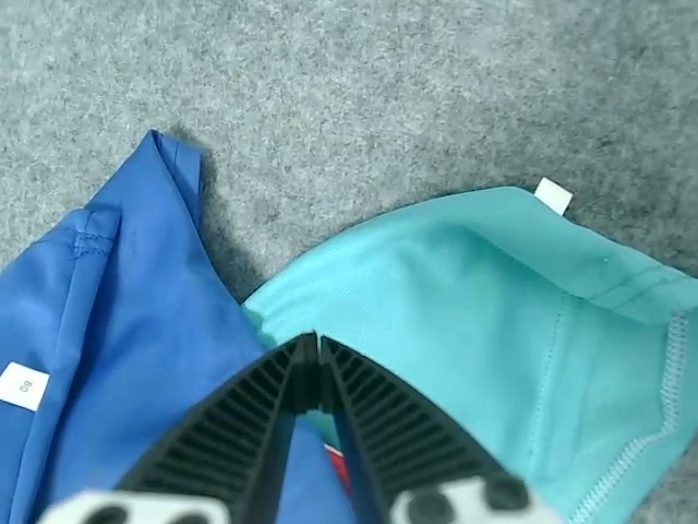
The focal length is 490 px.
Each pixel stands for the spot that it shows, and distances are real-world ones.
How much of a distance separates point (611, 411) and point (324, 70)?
17.4 centimetres

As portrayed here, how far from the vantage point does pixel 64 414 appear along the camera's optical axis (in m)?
0.202

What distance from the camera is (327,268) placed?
0.647 ft

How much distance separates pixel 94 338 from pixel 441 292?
14.2 centimetres

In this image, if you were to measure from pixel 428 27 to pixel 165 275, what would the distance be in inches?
5.75

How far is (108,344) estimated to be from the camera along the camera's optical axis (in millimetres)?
204

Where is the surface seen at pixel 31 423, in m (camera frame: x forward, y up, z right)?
(0.200, -0.067, -0.124)

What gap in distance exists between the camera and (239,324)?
0.202 m

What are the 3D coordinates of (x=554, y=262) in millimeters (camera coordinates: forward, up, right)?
(185, -2, 80)

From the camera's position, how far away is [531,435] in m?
0.184

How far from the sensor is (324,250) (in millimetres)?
199

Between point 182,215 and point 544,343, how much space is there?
151 mm

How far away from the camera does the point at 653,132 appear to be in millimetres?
191

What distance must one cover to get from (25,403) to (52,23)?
166 millimetres

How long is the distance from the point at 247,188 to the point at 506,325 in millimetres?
122

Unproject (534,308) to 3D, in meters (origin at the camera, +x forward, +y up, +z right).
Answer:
(0.186, -0.019, 0.073)

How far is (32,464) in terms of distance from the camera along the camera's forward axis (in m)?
0.191

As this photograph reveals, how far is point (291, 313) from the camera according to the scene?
201 mm
